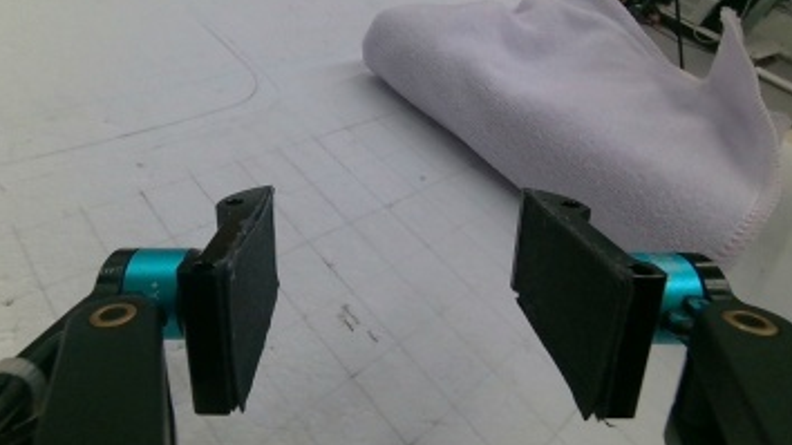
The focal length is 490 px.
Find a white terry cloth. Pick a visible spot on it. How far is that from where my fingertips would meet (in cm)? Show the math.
Where the fingertips would meet: pixel (390, 233), depth ≈ 11.4 cm
White terry cloth: pixel (542, 77), depth ≈ 23.0 cm
Ahead = object depth - fingertip depth = 23.0 - 11.4 = 11.6 cm
Right of the fingertips ≈ 8.2 cm
Down from the fingertips ≈ -6.6 cm
Distance = √(ahead² + right² + down²) = √(11.6² + 8.2² + (-6.6)²) = 15.7 cm
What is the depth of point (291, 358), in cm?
14.0
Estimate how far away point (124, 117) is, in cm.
19.8
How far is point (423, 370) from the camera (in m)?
0.15
